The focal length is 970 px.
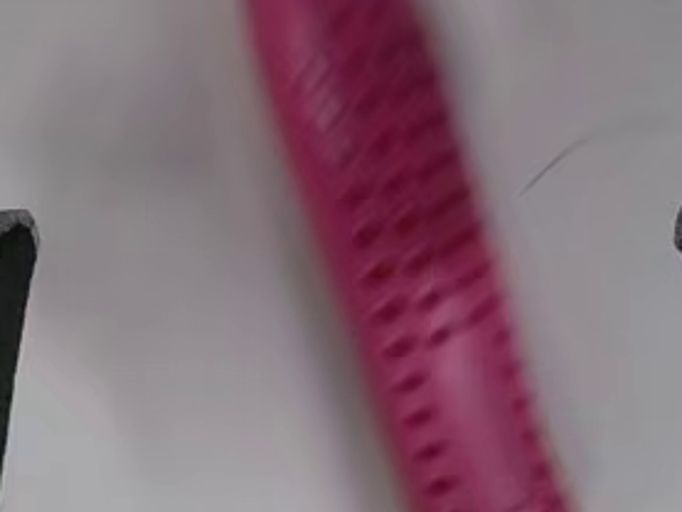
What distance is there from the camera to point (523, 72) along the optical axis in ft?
0.376

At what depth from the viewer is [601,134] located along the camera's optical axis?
0.120 metres

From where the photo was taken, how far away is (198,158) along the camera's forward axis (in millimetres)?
104

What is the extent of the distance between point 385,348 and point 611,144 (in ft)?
0.125

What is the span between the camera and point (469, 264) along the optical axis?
0.114 meters

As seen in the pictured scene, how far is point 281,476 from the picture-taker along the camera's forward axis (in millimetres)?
115

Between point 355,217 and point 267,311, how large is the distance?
0.015 m

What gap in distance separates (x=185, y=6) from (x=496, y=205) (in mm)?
44

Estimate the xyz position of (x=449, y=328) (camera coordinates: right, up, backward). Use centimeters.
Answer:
(1.2, -0.8, -11.2)

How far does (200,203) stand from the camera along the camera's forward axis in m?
0.105

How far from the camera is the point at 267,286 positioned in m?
0.110

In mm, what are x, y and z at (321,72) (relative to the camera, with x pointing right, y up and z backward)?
(-2, 20, -102)

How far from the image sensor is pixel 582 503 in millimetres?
129

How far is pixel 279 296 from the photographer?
11.0 centimetres

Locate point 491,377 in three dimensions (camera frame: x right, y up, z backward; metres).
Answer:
(0.017, -0.014, -0.115)

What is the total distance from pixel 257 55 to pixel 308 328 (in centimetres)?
3.2

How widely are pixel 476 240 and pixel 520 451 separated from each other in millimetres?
26

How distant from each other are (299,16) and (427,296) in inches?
1.37
